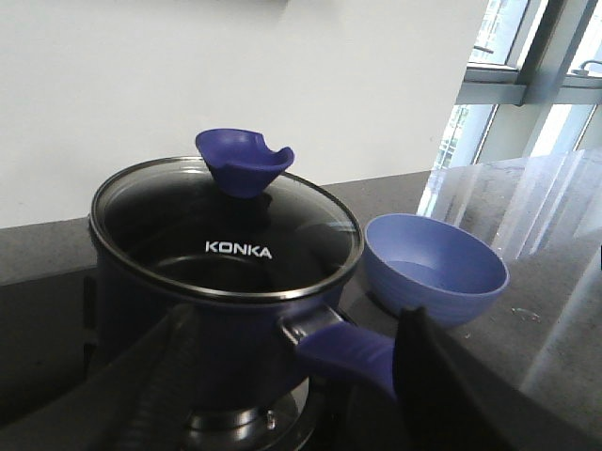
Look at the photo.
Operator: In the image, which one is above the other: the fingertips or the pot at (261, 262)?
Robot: the pot at (261, 262)
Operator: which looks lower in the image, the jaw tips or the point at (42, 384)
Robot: the point at (42, 384)
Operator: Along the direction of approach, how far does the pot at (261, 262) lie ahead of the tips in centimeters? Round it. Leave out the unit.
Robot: 12
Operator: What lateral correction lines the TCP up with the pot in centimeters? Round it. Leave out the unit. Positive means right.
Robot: -2
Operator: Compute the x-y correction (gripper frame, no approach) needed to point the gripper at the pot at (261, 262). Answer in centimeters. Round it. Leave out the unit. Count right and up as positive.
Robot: (-2, -4)
